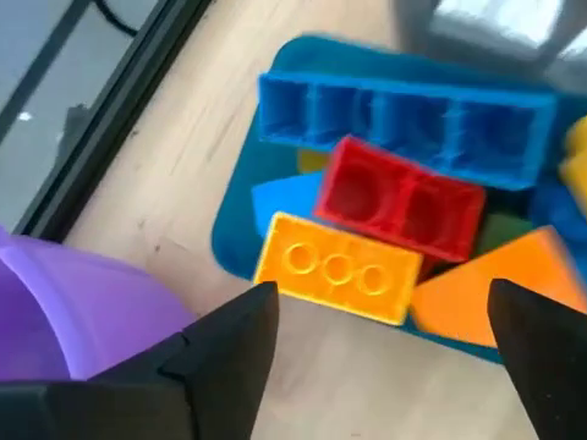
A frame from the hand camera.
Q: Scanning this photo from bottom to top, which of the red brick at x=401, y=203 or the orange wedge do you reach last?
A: The red brick
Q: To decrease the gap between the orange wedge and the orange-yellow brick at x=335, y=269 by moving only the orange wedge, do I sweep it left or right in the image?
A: Left
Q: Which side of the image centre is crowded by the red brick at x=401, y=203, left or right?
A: Right
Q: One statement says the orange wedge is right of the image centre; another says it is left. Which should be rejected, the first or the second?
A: The second
